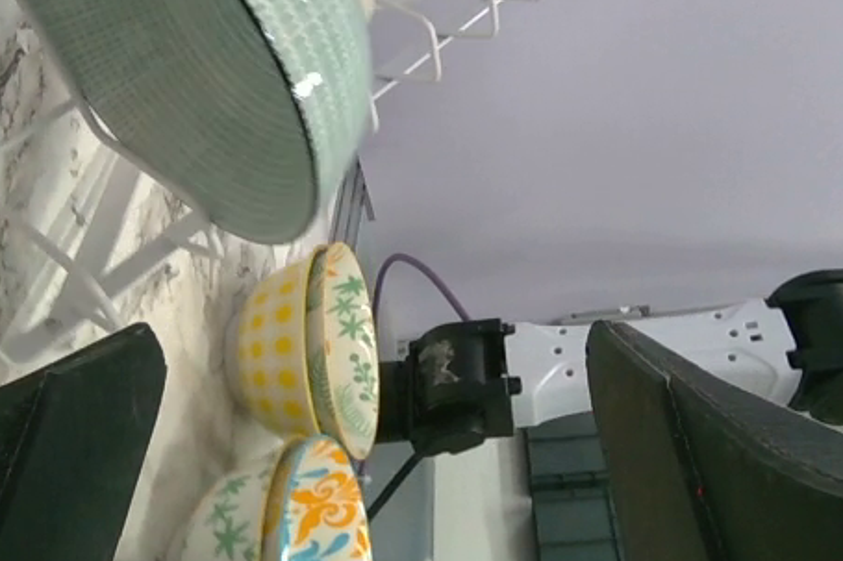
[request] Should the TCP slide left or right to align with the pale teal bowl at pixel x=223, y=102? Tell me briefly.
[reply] Pretty sure it's left.
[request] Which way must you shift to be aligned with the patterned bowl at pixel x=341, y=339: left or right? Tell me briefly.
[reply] I'm going with left.
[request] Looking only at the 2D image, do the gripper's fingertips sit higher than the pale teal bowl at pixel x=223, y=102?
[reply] No.
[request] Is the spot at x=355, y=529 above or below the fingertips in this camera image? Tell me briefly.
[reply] In the camera image, the spot at x=355, y=529 is below the fingertips.
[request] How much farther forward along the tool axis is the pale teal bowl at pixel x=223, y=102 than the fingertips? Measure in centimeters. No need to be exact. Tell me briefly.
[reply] That'd be 7 cm.
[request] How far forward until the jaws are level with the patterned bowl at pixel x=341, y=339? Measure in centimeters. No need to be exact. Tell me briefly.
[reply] About 17 cm, forward only.
